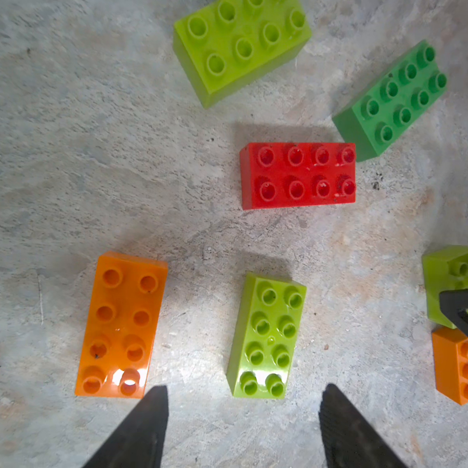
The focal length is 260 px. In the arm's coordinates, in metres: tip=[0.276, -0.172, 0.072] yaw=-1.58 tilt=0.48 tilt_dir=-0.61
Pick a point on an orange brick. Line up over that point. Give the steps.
Orange brick: pixel (131, 278)
Where the gripper would land: (215, 329)
Gap right in the image ≈ -0.042 m
Gap up in the image ≈ 0.034 m
Image right, in the arm's axes = (cos(yaw), sin(yaw)) = (cos(-1.58), sin(-1.58)) = (-0.009, -1.000)
Image up, in the arm's axes = (-sin(yaw), cos(yaw)) = (1.000, -0.009)
Move = gap right × image right + gap up × image up = -0.042 × (-0.009, -1.000) + 0.034 × (1.000, -0.009) = (0.034, 0.042) m
Goal = tip + move = (0.276, -0.172) + (0.034, 0.042) = (0.310, -0.130) m
Distance to move = √(0.034² + 0.042²) = 0.054 m
Lined up before moving (within 0.02 m)? 0.054 ≥ 0.02, so no
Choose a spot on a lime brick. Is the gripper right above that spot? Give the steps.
Lime brick: pixel (238, 38)
Where the gripper would land: (215, 329)
Gap right in the image ≈ 0.008 m
Gap up in the image ≈ 0.139 m
Image right, in the arm's axes = (cos(yaw), sin(yaw)) = (cos(-1.58), sin(-1.58)) = (-0.009, -1.000)
Image up, in the arm's axes = (-sin(yaw), cos(yaw)) = (1.000, -0.009)
Move = gap right × image right + gap up × image up = 0.008 × (-0.009, -1.000) + 0.139 × (1.000, -0.009) = (0.139, -0.009) m
Goal = tip + move = (0.276, -0.172) + (0.139, -0.009) = (0.415, -0.181) m
Distance to move = √(0.139² + (-0.009)²) = 0.139 m
Lined up (within 0.02 m)? 0.139 ≥ 0.02, so no
